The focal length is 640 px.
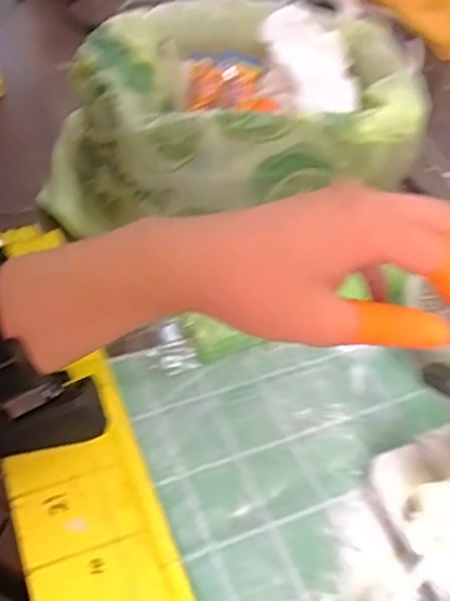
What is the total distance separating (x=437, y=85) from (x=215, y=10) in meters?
0.288

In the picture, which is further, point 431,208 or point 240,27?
point 240,27

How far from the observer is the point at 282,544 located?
38.7cm

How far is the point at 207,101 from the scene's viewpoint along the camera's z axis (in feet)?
1.634

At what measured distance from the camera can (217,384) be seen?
449 mm

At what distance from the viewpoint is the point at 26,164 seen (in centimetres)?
64.6

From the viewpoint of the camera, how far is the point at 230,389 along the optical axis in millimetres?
449

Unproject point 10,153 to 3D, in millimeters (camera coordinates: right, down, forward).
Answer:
(-227, -155, 648)

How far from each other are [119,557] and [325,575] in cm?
12.0

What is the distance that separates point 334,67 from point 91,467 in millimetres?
388

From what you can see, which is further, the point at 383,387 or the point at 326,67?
the point at 326,67

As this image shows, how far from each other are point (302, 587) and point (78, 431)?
0.156 meters

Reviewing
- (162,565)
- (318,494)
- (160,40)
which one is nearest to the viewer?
(162,565)

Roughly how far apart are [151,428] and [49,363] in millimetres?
126

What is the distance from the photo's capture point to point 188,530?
0.384 m

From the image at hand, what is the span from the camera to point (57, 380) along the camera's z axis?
35.0cm

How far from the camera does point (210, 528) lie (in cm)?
38.7

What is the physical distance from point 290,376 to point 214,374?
54 millimetres

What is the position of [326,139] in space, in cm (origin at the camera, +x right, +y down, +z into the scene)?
(7.7, -12.5, 50.0)

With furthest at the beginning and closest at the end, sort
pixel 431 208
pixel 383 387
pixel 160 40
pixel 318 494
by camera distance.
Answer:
pixel 160 40, pixel 383 387, pixel 318 494, pixel 431 208

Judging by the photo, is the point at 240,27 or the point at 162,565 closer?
the point at 162,565

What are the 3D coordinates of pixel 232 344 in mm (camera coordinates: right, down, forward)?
(4, 31, 460)

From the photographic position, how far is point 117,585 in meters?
0.341
